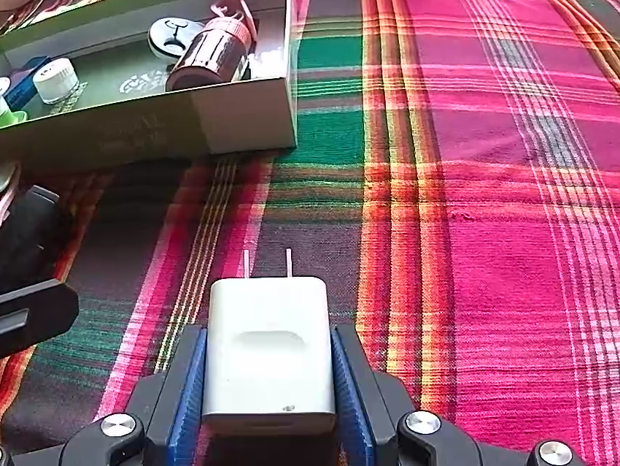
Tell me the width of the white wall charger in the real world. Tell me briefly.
About 0.031 meters, judging by the image.
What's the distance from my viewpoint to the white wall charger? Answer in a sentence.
It's about 0.112 meters away.
